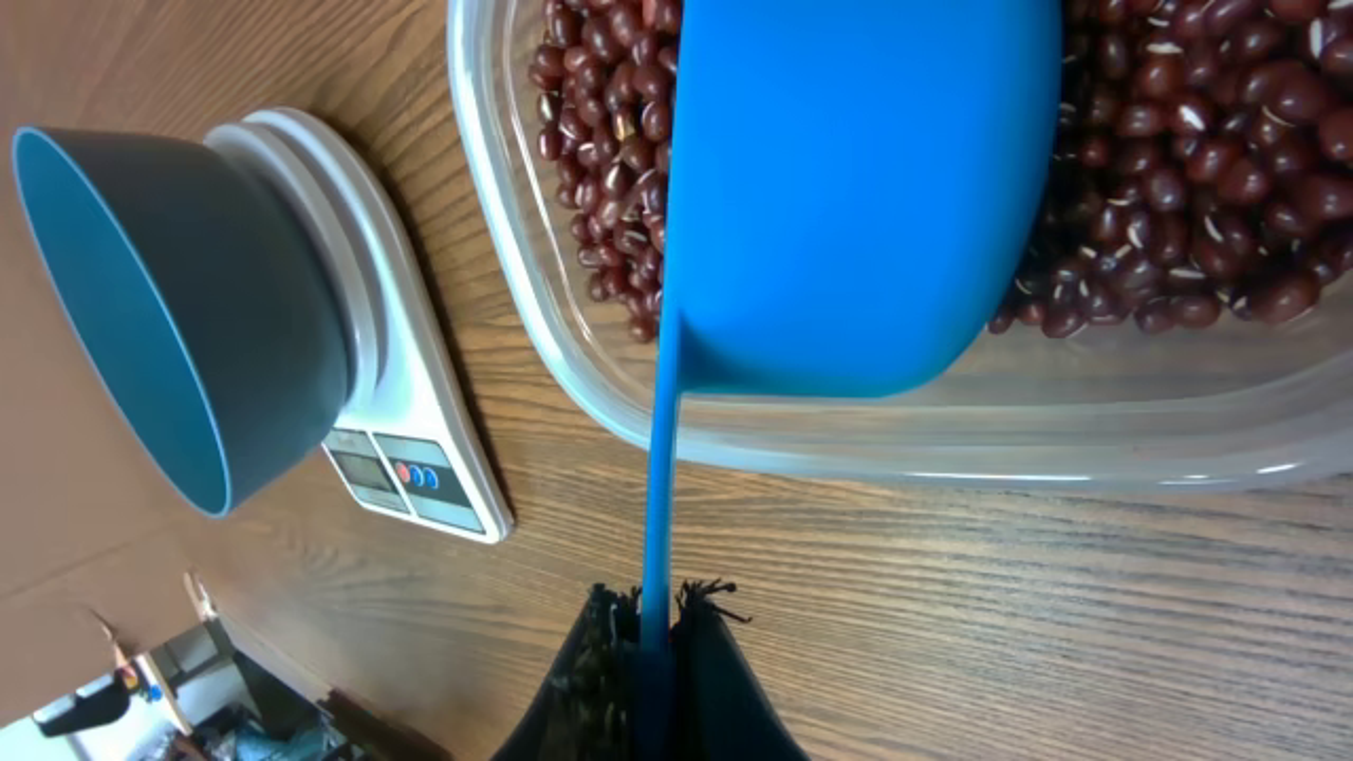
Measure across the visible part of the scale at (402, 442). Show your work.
Physical size: about 21.5 cm
Edges: (275, 109), (437, 529)
Apparent size = sqrt((437 - 275)^2 + (529 - 109)^2) = 450 px
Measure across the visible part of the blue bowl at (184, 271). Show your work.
Physical size: about 13.7 cm
Edges: (106, 134), (293, 466)
Apparent size = sqrt((293 - 106)^2 + (466 - 134)^2) = 381 px
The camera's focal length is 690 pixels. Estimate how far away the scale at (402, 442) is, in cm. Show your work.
Distance = focal length * physical size / apparent size = 690 * 21.5 / 450 = 33.0 cm
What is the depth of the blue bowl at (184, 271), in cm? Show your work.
Distance = focal length * physical size / apparent size = 690 * 13.7 / 381 = 24.8 cm
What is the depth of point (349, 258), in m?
0.280
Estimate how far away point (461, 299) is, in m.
0.300
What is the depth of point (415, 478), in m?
0.355
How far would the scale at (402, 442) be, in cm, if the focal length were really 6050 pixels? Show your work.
Distance = focal length * physical size / apparent size = 6050 * 21.5 / 450 = 289.1 cm
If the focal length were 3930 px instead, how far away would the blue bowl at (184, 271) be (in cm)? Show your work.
Distance = focal length * physical size / apparent size = 3930 * 13.7 / 381 = 141.3 cm
